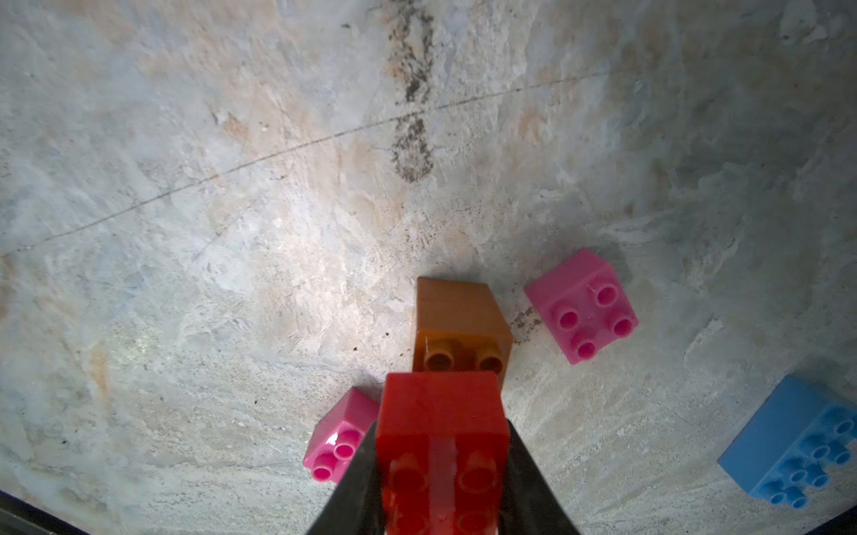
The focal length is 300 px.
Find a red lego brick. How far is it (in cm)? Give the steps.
Location: (442, 433)
Opposite edges: (377, 453), (507, 453)
Apparent size = 507 − 377 = 130 px
Real size ≈ 3.1 cm
Depth = focal length × real size / apparent size = 300 × 3.1 / 130 = 7.2 cm
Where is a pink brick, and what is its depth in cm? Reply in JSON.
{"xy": [578, 299], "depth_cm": 11.8}
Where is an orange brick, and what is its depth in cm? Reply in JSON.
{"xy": [462, 337], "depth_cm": 10.1}
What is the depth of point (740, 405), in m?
0.168
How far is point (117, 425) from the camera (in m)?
0.142
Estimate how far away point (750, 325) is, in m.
0.151
